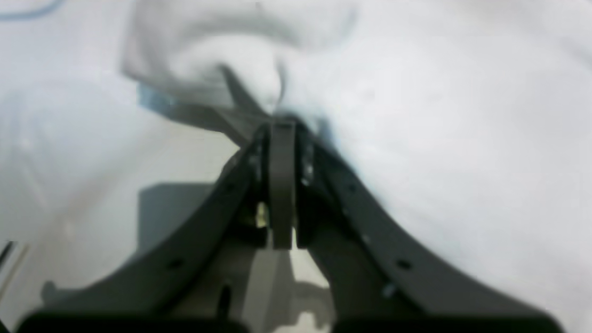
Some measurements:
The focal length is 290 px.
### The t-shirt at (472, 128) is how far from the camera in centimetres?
14.8 cm

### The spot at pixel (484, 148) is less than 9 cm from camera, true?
no

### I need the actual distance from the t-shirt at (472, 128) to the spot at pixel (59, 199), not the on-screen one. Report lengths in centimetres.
20.4 cm

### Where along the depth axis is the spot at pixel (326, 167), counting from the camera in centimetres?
9.1 cm

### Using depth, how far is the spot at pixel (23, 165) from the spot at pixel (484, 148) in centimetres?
22.5 cm

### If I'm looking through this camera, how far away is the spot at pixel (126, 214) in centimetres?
14.1 cm

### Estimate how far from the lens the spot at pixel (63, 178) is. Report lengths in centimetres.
13.9 cm

